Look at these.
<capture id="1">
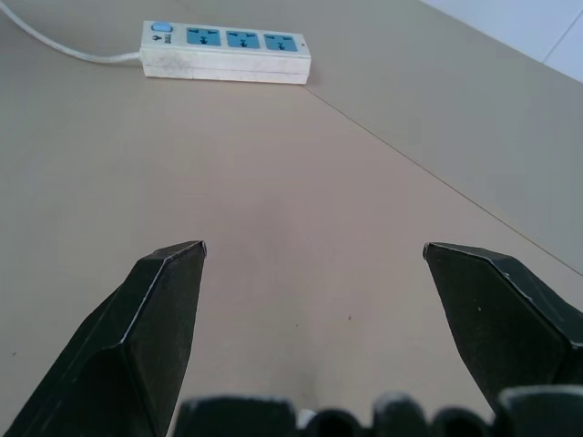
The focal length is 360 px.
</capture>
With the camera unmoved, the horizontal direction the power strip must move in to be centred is right.
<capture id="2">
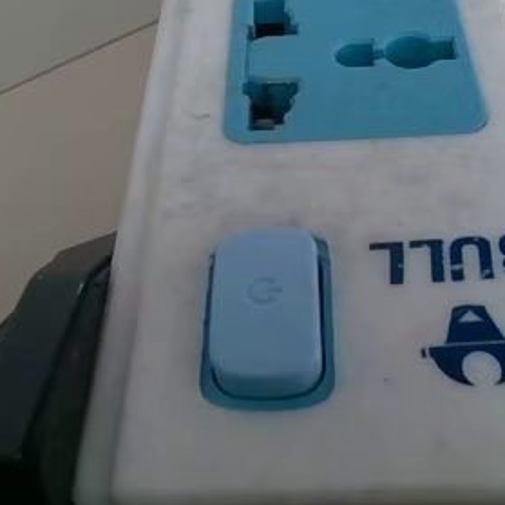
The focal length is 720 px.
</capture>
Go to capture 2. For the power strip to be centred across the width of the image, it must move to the left.
